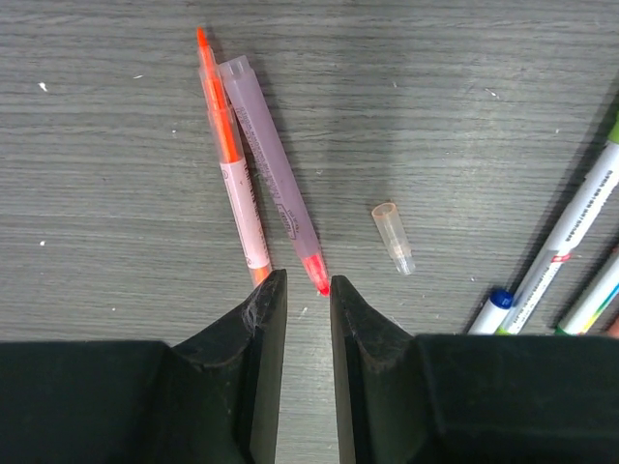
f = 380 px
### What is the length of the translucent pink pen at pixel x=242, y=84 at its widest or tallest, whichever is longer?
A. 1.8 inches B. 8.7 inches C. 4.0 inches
C

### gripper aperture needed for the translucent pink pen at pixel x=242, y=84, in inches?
0.4 inches

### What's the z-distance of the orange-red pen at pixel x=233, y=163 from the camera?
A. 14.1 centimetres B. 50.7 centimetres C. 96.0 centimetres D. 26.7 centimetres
A

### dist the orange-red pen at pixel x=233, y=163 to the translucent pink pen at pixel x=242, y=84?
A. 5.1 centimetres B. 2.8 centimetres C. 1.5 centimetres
B

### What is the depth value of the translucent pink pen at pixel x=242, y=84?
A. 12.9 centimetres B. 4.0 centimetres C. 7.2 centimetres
A

